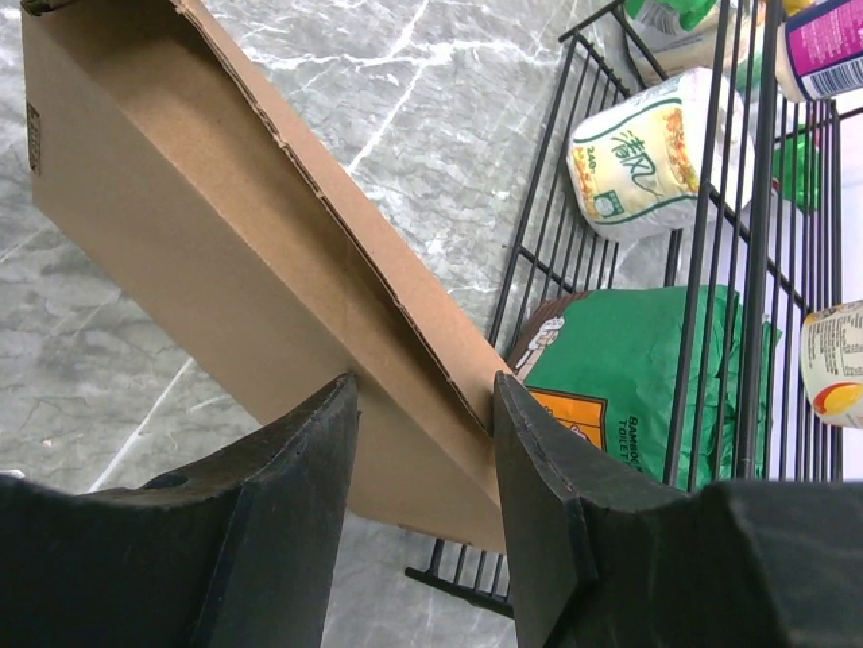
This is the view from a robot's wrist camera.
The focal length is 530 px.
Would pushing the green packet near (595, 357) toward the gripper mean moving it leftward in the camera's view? yes
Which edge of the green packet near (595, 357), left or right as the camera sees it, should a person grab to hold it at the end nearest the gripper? left
